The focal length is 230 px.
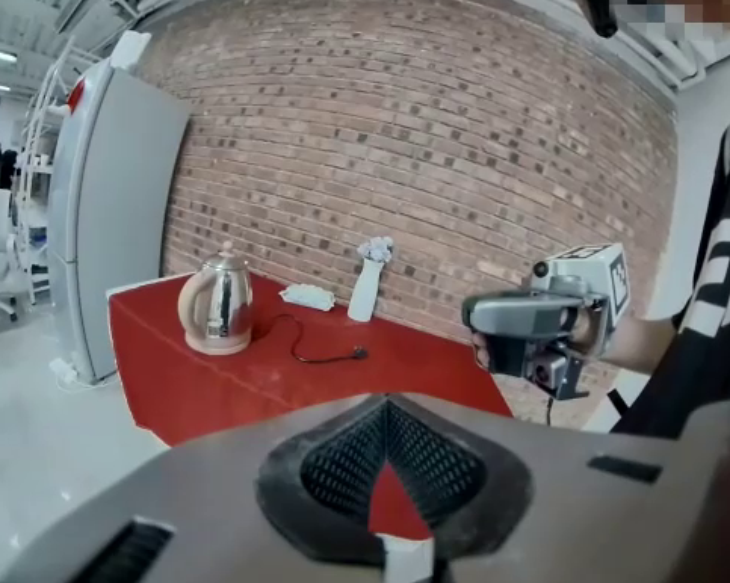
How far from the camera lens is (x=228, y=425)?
0.327m

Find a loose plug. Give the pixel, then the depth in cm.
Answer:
(357, 355), 62.7 cm

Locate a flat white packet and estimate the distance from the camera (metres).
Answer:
(307, 295), 0.874 metres

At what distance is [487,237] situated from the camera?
83.1 cm

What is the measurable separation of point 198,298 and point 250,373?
18.9cm

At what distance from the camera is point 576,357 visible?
0.161m

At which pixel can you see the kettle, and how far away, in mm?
[216, 304], 445 mm

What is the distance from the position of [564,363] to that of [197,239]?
1.476 m

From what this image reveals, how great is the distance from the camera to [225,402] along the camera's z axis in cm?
36.7

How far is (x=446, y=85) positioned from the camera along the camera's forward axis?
0.706 m

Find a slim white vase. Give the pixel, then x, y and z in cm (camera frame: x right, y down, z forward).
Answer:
(366,286), at (0.5, -2.0, 86.5)

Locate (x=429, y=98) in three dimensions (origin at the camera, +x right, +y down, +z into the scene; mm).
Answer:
(257, -795, 737)

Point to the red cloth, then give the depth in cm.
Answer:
[245, 391], 40.7 cm

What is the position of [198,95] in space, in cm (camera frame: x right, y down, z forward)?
(-99.6, -111.4, 90.6)

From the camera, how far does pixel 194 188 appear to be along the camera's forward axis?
1.027 metres

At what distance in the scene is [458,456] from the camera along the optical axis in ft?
0.204

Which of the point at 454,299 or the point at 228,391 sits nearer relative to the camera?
the point at 228,391

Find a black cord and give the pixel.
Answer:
[319,360]

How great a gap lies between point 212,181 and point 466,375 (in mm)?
1440

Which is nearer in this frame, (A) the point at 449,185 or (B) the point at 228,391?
(B) the point at 228,391

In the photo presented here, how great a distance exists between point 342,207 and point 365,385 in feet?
2.290

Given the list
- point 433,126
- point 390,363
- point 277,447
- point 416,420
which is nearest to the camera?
point 277,447

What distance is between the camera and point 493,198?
0.789m
